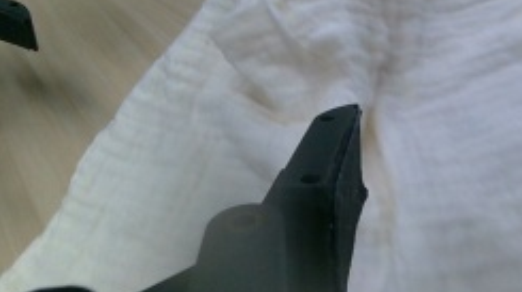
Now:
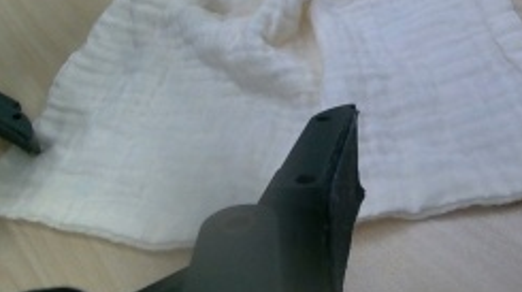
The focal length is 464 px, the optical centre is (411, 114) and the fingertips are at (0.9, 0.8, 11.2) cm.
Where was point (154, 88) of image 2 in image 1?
[191, 190]
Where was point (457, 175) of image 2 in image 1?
out of view
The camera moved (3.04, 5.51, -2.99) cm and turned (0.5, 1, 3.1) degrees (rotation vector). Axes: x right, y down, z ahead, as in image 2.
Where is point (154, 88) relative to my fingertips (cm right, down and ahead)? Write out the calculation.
Match in image 1: (191, 190)
Lens distortion: small
Corrected for the turn = (191, 190) rotated by (-0.5, -1, -3.1) degrees = (185, 207)
Parallax in y = 207 - 88 = 119 px
Pixels from centre = 207 - 114 = 93 px
Depth = (focal length * move down - pixels from centre * move ahead) / parallax = (464 * 5.51 - 93 * (-2.99)) / 119 = (2556.64 - (-278.07)) / 119 = 2834.71 / 119 = 23.8 cm
Right of the camera = (x - centre x) * depth / focal length = (154 - 411) * 23.8 / 464 = -13.2 cm
Down from the camera = (y - centre y) * depth / focal length = (88 - 114) * 23.8 / 464 = -1.3 cm
From the fingertips = (right, down, depth) - fingertips = (-13.2, -1.3, 23.8) - (0.9, 0.8, 11.2) = (-14.1, -2.1, 12.6) cm
Between the fingers? no
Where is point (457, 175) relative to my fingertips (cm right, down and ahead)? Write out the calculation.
Match in image 1: out of view, so can't triangulate
Depth: about 16.8 cm
Right of the camera = (x - centre x) * depth / focal length = (457 - 411) * 16.8 / 464 = 1.7 cm
Down from the camera = (y - centre y) * depth / focal length = (175 - 114) * 16.8 / 464 = 2.2 cm
From the fingertips = (right, down, depth) - fingertips = (1.7, 2.2, 16.8) - (0.9, 0.8, 11.2) = (0.8, 1.4, 5.6) cm
Between the fingers? no
